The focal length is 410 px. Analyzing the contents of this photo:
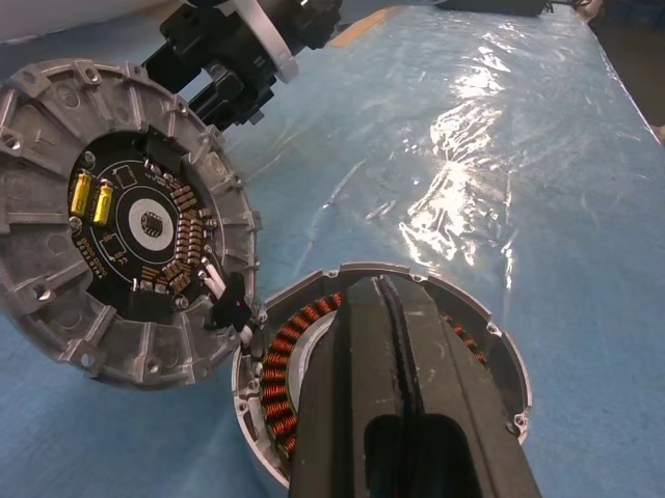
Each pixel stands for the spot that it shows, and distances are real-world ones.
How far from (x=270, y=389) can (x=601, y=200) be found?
0.249 metres

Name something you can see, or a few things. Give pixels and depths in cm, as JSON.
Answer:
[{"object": "motor housing", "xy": [472, 333], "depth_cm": 14.7}]

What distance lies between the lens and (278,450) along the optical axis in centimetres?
12.1

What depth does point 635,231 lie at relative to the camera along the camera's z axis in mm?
240

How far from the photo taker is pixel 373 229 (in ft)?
0.767

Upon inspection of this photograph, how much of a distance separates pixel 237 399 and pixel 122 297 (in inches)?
1.80

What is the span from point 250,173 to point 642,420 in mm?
242

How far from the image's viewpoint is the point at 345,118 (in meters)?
0.352

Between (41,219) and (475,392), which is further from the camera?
(41,219)

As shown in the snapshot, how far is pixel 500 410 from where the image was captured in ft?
0.201

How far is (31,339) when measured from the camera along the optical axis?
80 millimetres

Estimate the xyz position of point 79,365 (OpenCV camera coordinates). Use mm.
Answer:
(-54, 24, 84)

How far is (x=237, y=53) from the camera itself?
20.7 cm

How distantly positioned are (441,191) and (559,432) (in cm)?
16.4

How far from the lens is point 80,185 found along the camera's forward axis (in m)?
0.100

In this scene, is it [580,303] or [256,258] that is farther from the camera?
[580,303]

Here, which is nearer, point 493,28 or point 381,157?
point 381,157

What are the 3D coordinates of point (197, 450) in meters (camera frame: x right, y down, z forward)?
(-0.047, 0.069, 0.138)
